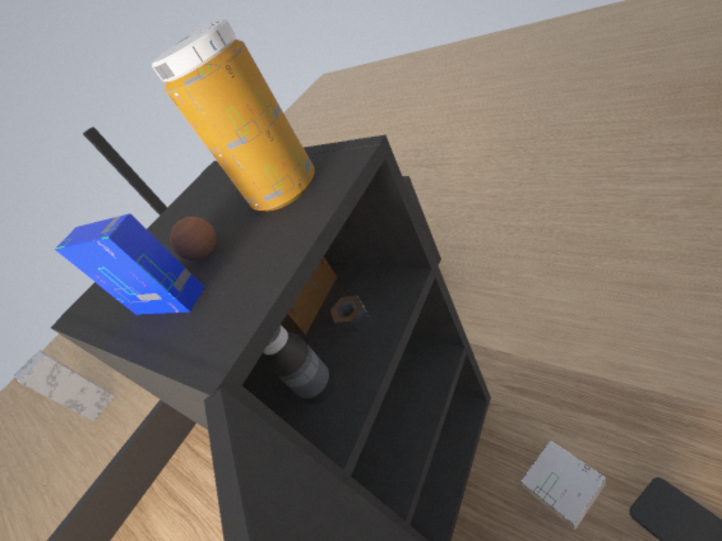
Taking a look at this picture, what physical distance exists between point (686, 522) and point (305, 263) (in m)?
0.616

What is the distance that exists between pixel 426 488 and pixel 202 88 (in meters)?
0.668

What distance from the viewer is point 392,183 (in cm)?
41.6

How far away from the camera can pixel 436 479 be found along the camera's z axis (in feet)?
2.231

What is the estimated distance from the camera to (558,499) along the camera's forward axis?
58.8 cm

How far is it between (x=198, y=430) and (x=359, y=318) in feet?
2.371

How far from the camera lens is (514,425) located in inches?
27.78

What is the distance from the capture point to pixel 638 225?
78.12 inches

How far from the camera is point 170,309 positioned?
1.068ft

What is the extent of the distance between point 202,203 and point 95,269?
0.583 ft

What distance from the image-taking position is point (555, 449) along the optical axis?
2.070 ft

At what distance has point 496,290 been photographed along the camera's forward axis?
2.050 meters

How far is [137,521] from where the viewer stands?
869 mm

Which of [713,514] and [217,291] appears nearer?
[217,291]

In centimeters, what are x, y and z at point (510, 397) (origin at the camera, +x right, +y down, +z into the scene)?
(27.0, 23.0, 74.0)

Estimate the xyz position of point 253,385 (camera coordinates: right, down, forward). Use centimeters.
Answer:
(-13.3, 14.1, 48.7)

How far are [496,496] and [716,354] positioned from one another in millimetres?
1359

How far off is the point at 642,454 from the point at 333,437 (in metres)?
0.502

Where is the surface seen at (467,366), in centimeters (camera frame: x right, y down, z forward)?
(17.3, 15.7, 66.3)
